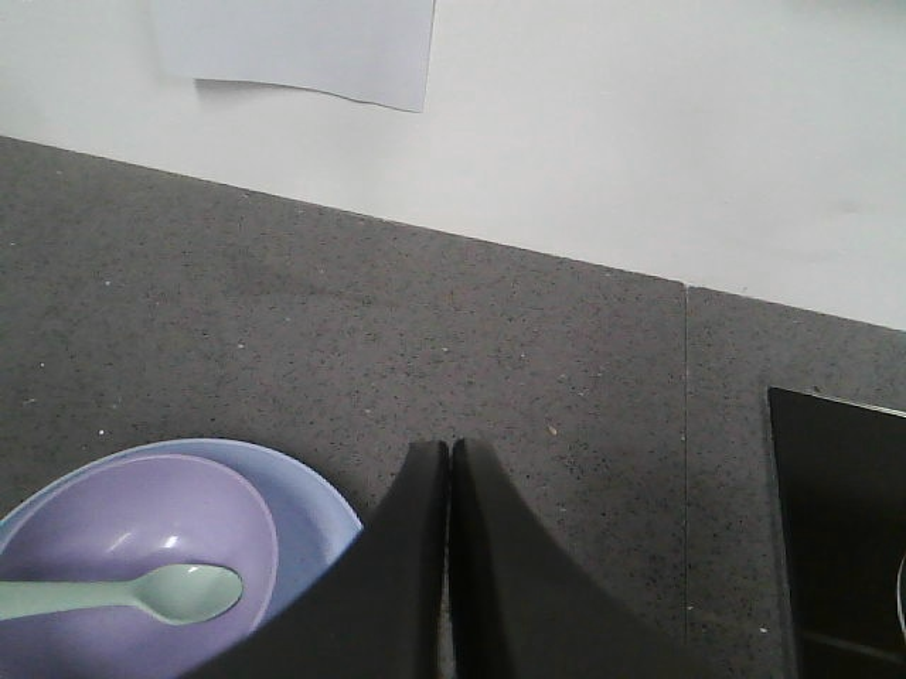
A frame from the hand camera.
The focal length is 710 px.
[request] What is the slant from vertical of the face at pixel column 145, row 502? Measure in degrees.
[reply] 36
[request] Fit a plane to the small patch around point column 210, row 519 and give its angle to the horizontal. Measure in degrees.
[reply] 58
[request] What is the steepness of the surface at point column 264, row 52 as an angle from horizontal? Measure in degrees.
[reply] 85
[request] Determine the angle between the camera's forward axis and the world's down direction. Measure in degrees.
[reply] 44
